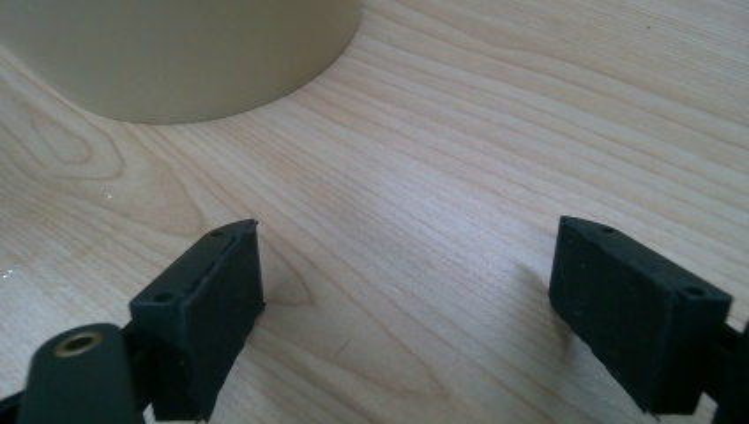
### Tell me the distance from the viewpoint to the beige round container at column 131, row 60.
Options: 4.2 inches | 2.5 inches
4.2 inches

